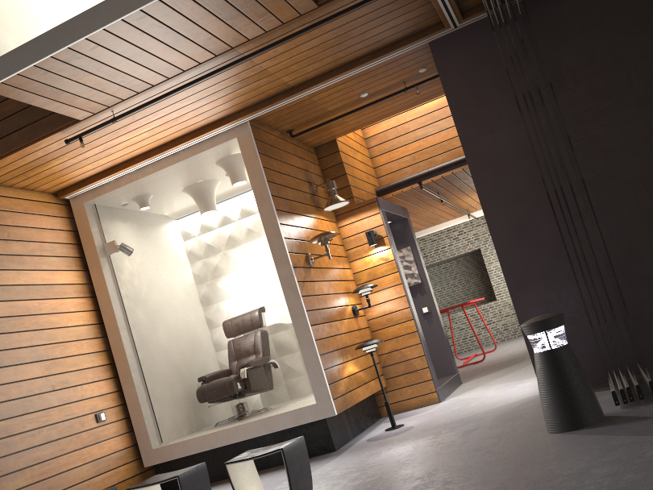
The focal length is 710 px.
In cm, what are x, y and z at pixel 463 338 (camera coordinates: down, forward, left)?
(201, 1514, -294)

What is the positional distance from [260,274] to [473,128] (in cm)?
324

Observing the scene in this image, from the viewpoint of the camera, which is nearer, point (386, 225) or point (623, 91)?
point (623, 91)

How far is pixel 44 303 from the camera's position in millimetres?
6251

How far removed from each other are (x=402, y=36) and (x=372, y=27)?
0.42 metres

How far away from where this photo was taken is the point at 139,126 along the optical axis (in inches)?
233

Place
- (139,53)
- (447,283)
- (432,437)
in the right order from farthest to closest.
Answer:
1. (447,283)
2. (432,437)
3. (139,53)

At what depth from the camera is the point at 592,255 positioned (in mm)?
4427

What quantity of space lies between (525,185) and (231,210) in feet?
12.2

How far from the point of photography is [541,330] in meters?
4.24

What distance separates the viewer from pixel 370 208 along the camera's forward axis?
7.80 metres

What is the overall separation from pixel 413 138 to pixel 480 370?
3339mm

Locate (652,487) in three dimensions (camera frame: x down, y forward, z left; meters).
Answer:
(0.93, 2.68, -1.26)

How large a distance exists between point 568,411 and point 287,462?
5.56ft

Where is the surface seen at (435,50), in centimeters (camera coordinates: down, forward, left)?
(-160, 601, -90)

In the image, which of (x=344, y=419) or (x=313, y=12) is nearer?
(x=313, y=12)

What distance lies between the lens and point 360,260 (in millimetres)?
7809

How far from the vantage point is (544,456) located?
12.1 ft

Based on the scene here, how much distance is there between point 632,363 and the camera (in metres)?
5.40

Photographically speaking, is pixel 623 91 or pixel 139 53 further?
pixel 623 91

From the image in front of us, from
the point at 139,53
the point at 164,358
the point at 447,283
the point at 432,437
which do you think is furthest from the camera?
the point at 447,283

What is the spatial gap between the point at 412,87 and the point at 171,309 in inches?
135

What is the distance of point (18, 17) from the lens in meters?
4.95
